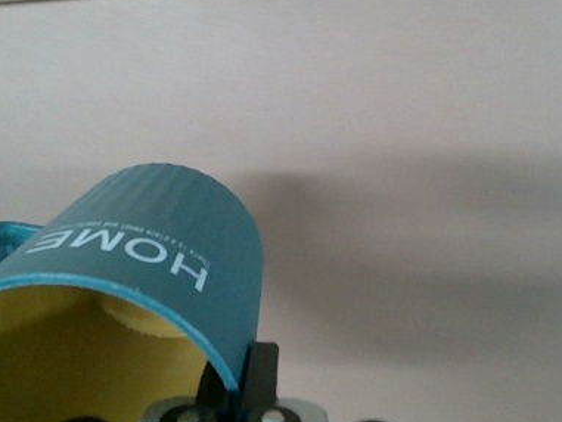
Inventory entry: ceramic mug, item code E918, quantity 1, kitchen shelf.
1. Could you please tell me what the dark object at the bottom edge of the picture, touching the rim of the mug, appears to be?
It appears to be part of the gripper.
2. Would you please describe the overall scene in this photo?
A mug with a blue outside and a yellow inside is tipped over at the lower left, near the dark jaws of a gripper. Behind it is a plain, pale surface with soft grey shadows stretching to the right.
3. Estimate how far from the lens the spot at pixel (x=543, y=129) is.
It's 291 millimeters away.
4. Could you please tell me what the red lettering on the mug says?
The lettering is white, not red.
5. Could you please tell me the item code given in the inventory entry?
The item code in the entry is E918.
